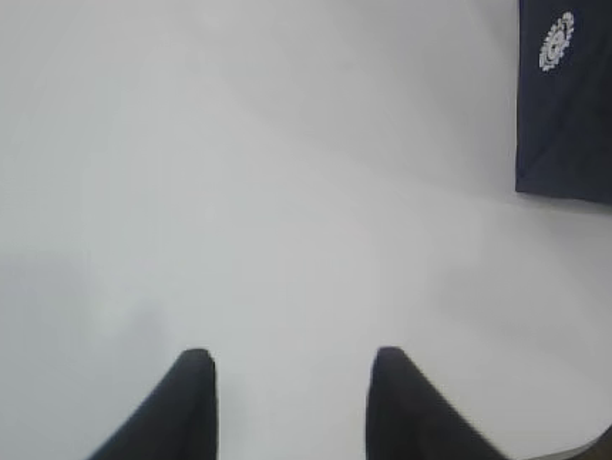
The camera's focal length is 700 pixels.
The z-distance from the camera to point (51,194) is 0.45 m.
The distance from the camera to point (454,403) comes out to 0.35 m.
From the camera's viewpoint, the closer of point (447,264) and point (379,113) is point (447,264).
Point (424,181) is at a depth of 0.44 m.
Of point (131,42) and point (419,279), the one nearer the lens is point (419,279).
The actual distance between point (424,181) and point (419,279) is close to 0.07 m.
From point (131,42) to point (51,194) it is 0.16 m.
